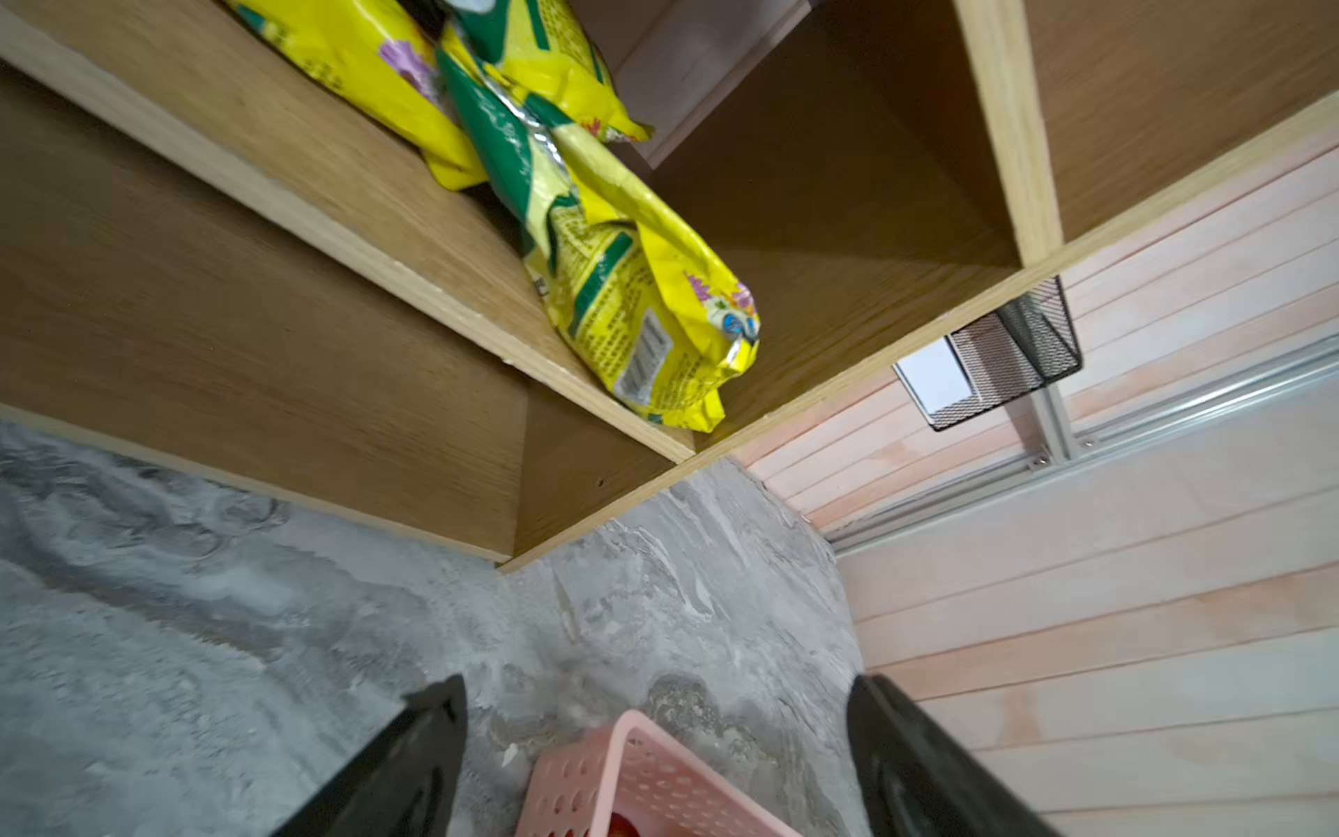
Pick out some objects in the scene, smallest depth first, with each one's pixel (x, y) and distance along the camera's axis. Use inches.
1. yellow green snack bag: [372, 54], 5.1 in
2. yellow green snack bag: [662, 321], 5.6 in
3. yellow green snack bag: [540, 46], 6.3 in
4. wooden shelf: [214, 264], 9.5 in
5. pink plastic basket: [630, 767], 10.6 in

